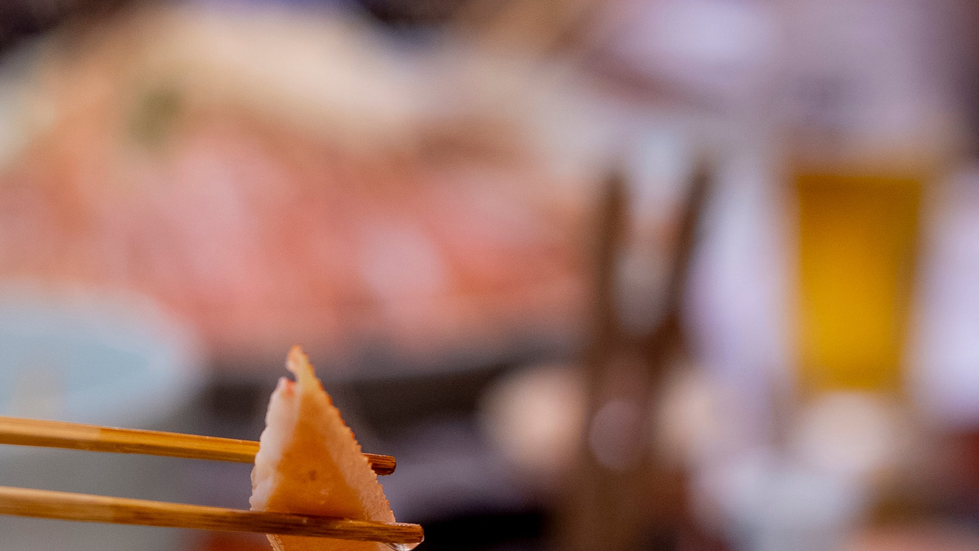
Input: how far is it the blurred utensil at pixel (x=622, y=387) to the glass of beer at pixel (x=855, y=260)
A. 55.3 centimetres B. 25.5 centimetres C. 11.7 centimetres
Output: B
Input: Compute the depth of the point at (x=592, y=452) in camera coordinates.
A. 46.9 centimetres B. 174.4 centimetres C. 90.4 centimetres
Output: C
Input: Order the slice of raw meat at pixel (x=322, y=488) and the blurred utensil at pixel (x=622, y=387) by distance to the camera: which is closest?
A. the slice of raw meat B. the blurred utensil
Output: A
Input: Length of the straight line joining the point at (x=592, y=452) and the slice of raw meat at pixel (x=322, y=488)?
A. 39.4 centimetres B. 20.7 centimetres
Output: A
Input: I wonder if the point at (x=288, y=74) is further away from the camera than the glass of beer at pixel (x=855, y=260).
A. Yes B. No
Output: A
